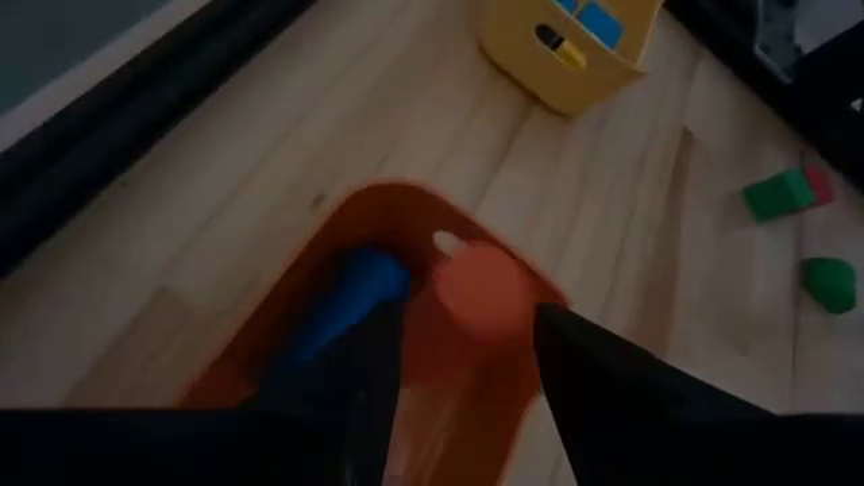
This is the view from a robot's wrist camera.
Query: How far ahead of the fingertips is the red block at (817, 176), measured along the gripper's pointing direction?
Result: Roughly 24.6 centimetres.
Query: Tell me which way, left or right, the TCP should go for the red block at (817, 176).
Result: For the red block at (817, 176), it's right.
